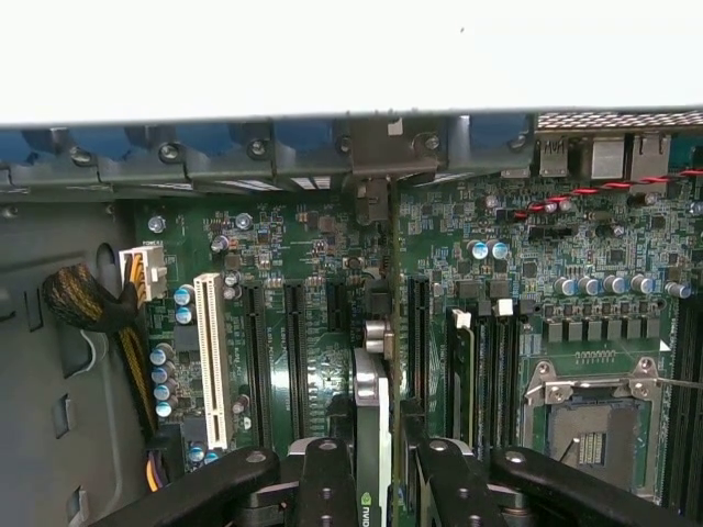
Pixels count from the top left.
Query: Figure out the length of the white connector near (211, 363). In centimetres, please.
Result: Looks like 8.7cm.
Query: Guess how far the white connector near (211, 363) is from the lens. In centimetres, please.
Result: The depth is 20.7cm.
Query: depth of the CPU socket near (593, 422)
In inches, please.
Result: Depth: 9.1in.
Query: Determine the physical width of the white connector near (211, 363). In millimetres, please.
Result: Around 14mm across.
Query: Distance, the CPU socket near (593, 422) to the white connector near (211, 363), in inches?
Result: Close to 8.0in.
